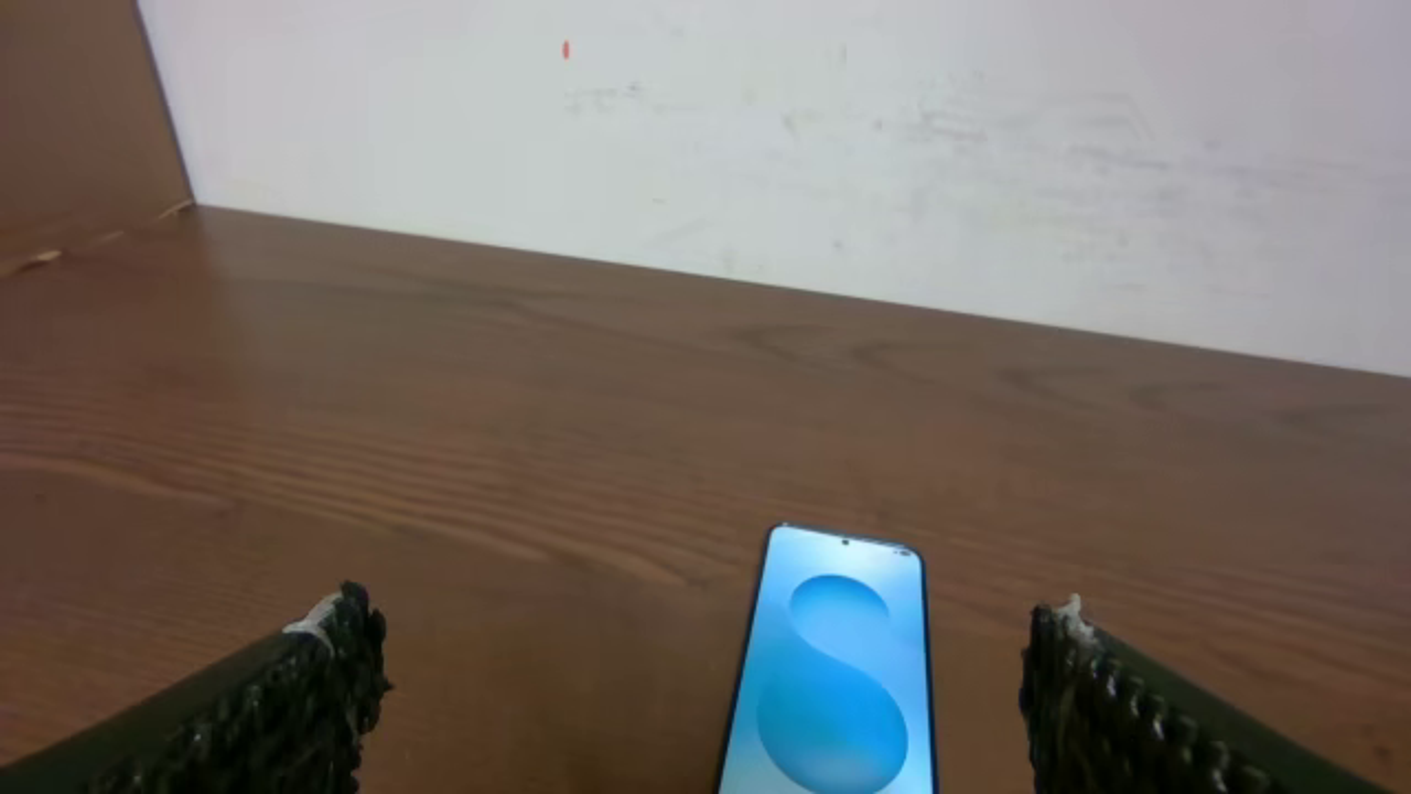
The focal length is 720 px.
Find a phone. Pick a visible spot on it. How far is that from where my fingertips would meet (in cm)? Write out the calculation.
Where the fingertips would meet: at (704, 652), depth: about 9.5 cm
Phone: at (830, 728), depth: about 26.2 cm
Ahead = object depth - fingertip depth = 26.2 - 9.5 = 16.7 cm
Right of the fingertips: about 4.4 cm
Down from the fingertips: about 8.7 cm
Total distance = sqrt(ahead^2 + right^2 + down^2) = sqrt(16.7^2 + 4.4^2 + 8.7^2) = 19.3 cm
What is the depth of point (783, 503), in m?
0.377
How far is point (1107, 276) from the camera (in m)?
0.579
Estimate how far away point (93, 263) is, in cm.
53.8
